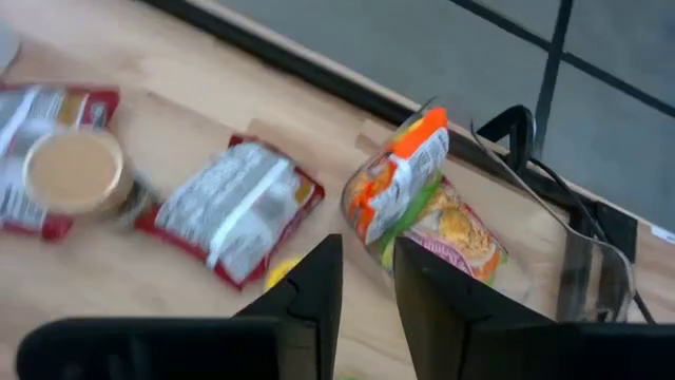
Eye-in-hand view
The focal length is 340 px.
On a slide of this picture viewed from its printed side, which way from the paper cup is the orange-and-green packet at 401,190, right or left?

Right.

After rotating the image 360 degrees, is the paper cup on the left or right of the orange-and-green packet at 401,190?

Left.

